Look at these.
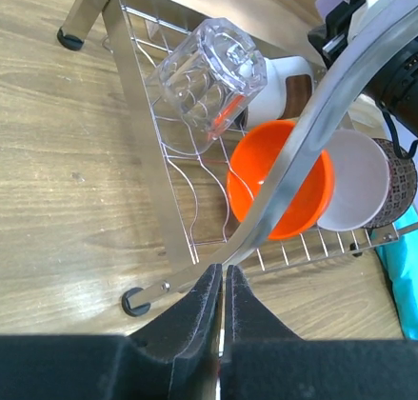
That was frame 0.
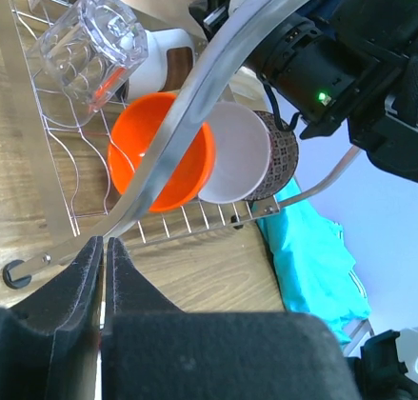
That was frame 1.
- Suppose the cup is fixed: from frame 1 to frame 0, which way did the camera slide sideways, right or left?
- left
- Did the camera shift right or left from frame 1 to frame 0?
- left
